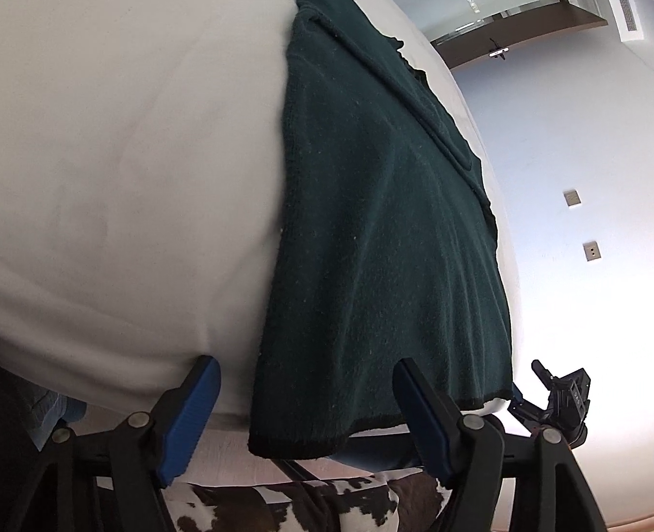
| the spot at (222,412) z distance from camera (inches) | 4 |
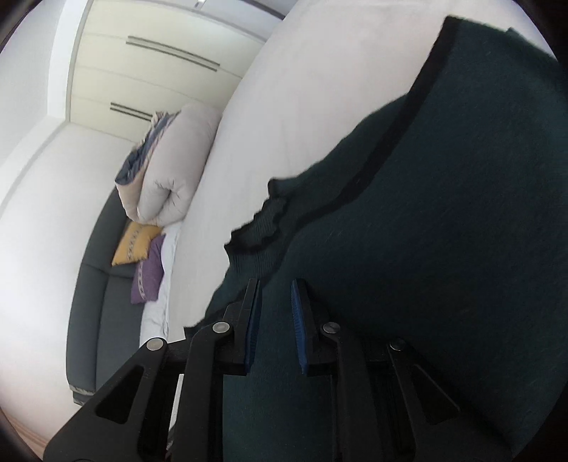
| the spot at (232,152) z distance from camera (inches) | 22 |
